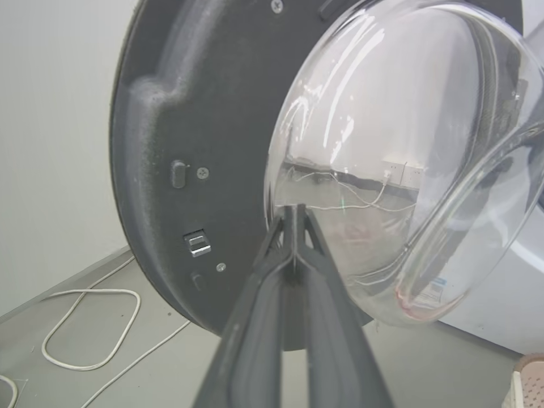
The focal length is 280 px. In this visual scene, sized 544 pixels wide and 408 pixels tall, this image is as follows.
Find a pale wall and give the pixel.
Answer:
(25, 141)

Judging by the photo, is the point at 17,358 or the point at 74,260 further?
the point at 74,260

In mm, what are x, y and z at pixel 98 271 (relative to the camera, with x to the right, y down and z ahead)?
(-613, 238, 1040)

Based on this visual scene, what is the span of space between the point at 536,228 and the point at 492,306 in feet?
0.624

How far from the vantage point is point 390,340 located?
0.618 metres

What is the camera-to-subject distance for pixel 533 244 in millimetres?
432

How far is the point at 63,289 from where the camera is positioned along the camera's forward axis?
0.969 m

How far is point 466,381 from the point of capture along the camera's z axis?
1.695 ft

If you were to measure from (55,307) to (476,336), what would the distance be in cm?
114.9

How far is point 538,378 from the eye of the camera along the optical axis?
406mm

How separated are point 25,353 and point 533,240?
3.893 ft

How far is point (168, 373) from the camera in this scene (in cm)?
62.7

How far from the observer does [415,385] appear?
53.2 cm

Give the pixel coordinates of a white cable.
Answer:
(86, 328)

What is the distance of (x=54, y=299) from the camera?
923 millimetres

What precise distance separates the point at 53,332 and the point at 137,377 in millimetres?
365

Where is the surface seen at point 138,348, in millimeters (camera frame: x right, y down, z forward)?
(-321, 349, 703)
